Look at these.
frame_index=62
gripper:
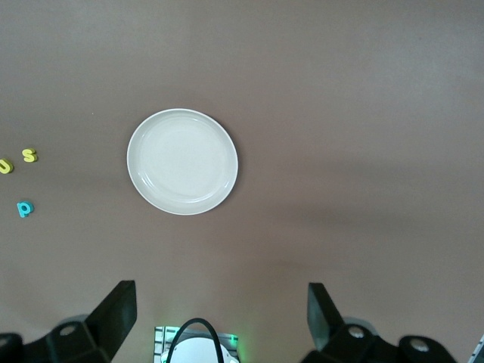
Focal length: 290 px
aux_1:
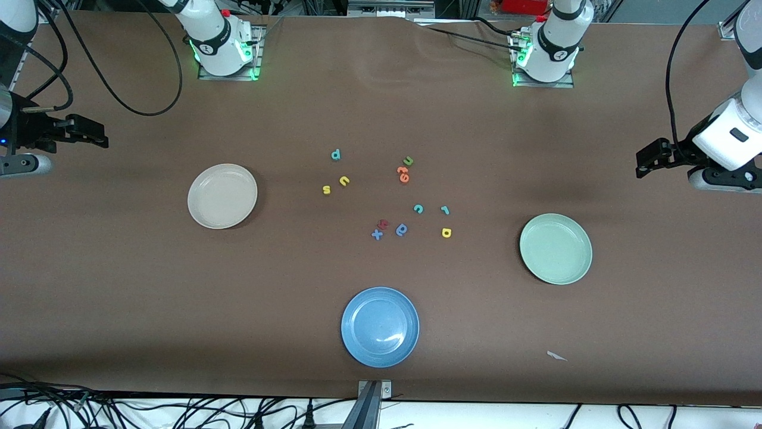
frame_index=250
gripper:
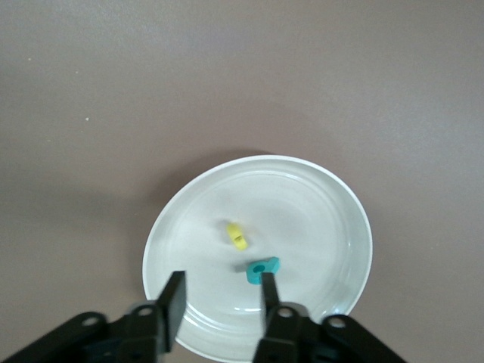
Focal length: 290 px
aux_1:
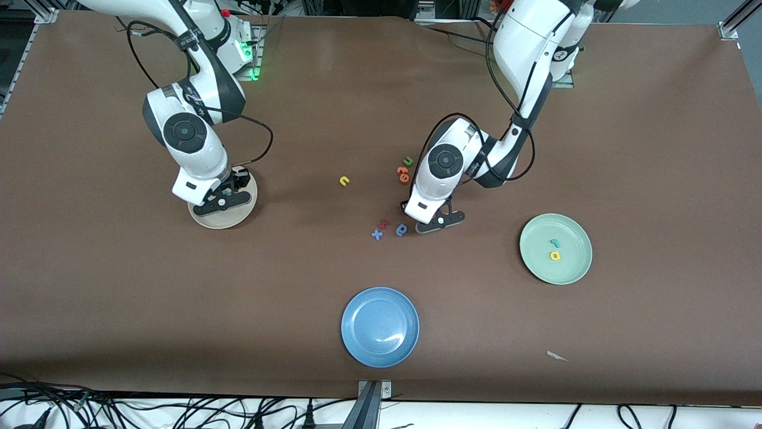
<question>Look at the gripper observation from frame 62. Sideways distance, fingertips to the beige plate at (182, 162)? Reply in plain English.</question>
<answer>Around 100 millimeters left.</answer>
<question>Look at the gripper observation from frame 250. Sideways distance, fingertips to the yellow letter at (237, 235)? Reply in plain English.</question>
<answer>Roughly 6 millimeters right.</answer>
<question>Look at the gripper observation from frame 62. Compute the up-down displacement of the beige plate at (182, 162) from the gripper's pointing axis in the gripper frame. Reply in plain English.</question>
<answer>You need 53 millimeters up.</answer>
